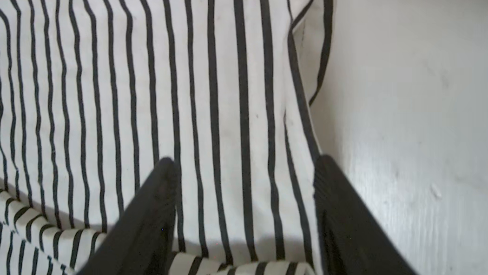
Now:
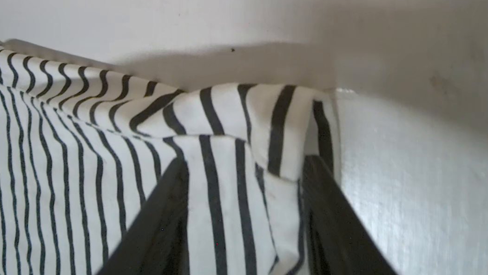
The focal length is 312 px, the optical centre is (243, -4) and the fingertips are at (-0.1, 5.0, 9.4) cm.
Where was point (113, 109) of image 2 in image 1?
out of view
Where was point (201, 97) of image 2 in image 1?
out of view
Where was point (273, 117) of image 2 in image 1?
out of view
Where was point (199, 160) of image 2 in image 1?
out of view
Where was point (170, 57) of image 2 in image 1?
out of view
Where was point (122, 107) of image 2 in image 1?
out of view
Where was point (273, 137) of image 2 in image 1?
out of view
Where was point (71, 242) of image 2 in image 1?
[98, 104]
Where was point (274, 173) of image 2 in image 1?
out of view
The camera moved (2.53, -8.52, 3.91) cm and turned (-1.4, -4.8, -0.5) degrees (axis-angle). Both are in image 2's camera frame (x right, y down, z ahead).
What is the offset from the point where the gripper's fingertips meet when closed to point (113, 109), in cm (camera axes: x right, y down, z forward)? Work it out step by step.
Same point in image 1: out of view, so can't triangulate
Depth by eye: about 14.9 cm
Right of the camera: about -6.2 cm
Down from the camera: about 5.0 cm
Offset = (right, down, depth) - fingertips = (-6.2, 5.0, 14.9) - (-0.1, 5.0, 9.4) = (-6.1, 0.0, 5.5) cm
Is that point where the fingertips would close? no
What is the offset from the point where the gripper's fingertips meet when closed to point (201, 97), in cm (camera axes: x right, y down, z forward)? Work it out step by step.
Same point in image 1: out of view, so can't triangulate
Depth by eye: about 12.8 cm
Right of the camera: about -1.7 cm
Down from the camera: about 3.9 cm
Offset = (right, down, depth) - fingertips = (-1.7, 3.9, 12.8) - (-0.1, 5.0, 9.4) = (-1.6, -1.1, 3.4) cm
Is that point where the fingertips would close? no
